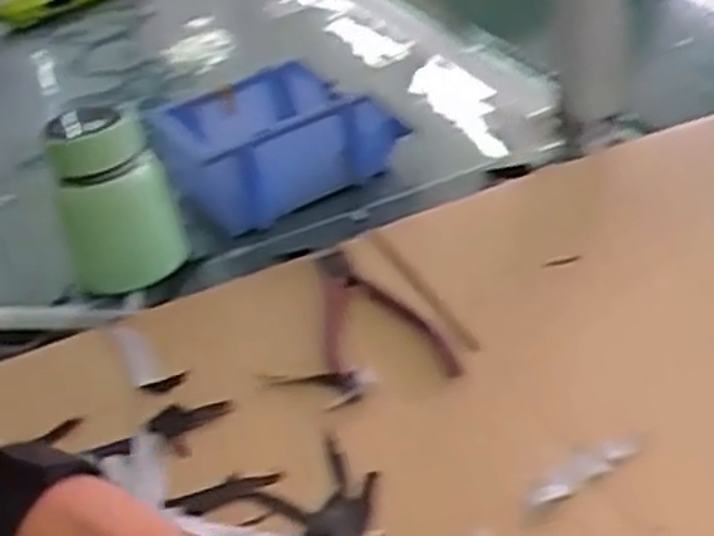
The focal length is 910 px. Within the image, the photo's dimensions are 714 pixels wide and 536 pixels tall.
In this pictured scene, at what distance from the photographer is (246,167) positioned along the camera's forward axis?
667 millimetres

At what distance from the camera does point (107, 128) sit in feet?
1.990

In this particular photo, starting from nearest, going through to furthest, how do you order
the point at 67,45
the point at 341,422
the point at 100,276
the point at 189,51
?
1. the point at 341,422
2. the point at 100,276
3. the point at 189,51
4. the point at 67,45

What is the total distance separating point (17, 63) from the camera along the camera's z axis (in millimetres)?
1186

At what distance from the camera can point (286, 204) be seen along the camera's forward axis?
2.343ft

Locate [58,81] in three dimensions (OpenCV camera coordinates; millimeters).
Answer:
(-371, -232, 1116)

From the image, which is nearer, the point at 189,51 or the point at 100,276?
the point at 100,276

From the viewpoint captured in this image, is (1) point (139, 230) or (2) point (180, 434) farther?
(1) point (139, 230)

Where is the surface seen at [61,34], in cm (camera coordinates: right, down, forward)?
(-38.6, -30.4, 117.2)

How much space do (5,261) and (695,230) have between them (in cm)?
54.6

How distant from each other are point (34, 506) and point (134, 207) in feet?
1.155

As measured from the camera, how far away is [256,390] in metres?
0.514

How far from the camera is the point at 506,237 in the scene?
590 millimetres

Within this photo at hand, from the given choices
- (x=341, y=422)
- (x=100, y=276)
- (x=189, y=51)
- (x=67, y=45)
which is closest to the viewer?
(x=341, y=422)

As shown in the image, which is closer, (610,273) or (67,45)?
(610,273)

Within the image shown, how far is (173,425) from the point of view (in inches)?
19.83

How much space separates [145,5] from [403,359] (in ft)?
2.746

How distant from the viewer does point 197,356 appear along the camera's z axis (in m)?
0.541

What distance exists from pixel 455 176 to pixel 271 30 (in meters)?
0.443

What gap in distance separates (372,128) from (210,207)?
13.8 centimetres

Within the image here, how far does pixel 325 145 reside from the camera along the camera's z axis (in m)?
0.689

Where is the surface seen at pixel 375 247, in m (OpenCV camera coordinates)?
(0.013, -0.014, 0.623)
